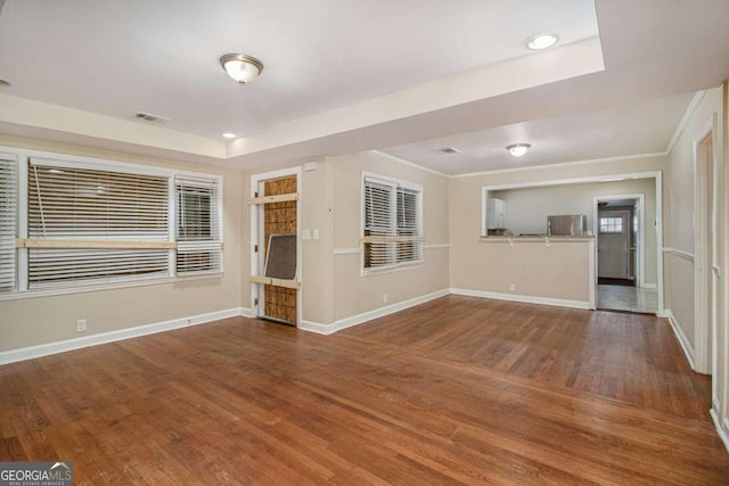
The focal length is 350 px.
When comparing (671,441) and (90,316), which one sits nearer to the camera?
(671,441)

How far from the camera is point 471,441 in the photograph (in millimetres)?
2174

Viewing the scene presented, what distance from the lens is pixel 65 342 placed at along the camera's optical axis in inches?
152

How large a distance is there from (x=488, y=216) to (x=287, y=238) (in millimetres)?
4319

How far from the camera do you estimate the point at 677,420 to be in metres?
2.39

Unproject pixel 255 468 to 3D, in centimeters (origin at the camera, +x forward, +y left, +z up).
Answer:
(193, 60, -124)

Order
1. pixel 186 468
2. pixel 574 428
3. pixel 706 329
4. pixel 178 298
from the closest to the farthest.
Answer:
1. pixel 186 468
2. pixel 574 428
3. pixel 706 329
4. pixel 178 298

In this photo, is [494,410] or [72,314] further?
[72,314]

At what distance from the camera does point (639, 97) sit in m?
2.66

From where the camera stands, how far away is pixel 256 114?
3.69m

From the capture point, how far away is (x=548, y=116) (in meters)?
3.13

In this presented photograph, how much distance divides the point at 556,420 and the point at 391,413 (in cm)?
113

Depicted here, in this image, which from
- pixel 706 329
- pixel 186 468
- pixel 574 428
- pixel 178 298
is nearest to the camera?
pixel 186 468

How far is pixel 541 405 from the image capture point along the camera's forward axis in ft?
8.60

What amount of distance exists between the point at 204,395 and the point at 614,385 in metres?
3.40

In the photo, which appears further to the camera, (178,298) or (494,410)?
(178,298)

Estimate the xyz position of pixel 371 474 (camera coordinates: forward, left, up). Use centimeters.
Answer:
(187, -4, -124)

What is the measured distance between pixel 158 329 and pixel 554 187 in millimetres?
8240

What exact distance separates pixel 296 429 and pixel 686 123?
490 cm

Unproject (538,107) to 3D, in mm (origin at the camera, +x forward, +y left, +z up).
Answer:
(2879, -1428, 1114)

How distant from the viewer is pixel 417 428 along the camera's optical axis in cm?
231

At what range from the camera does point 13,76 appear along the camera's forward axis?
9.11 ft

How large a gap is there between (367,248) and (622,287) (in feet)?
23.0
